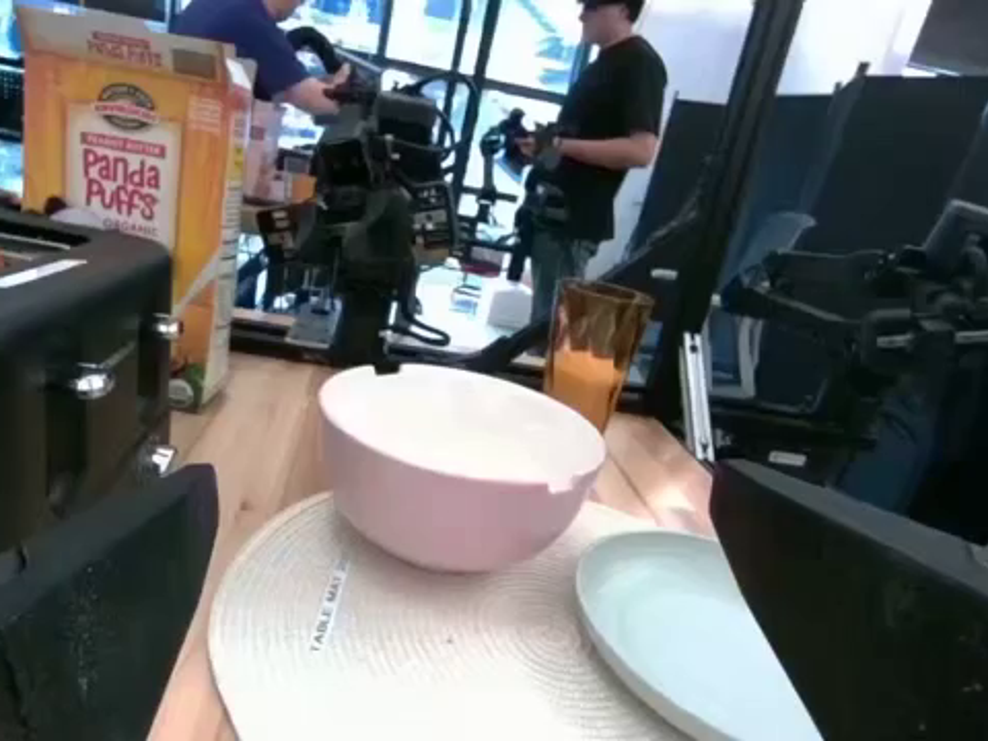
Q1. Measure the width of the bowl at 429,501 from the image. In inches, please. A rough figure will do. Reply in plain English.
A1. Around 6 in across.

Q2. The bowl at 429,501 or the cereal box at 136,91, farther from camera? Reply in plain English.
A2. It would be the cereal box.

